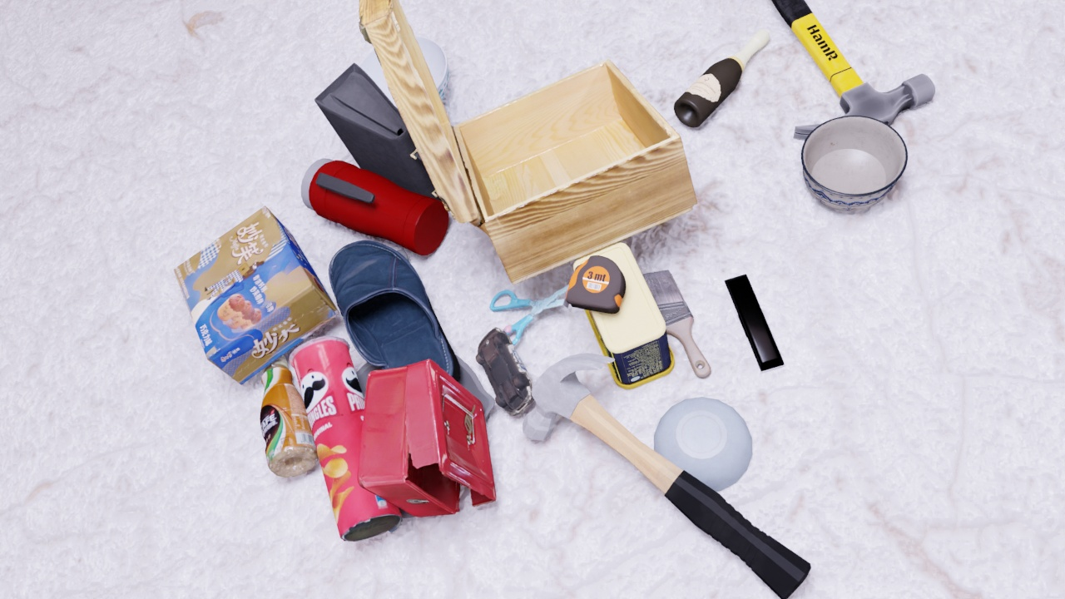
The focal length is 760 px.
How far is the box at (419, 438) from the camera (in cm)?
79.9
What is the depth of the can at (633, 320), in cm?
86.9
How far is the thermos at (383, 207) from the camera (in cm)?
102.7
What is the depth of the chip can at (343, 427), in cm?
87.0
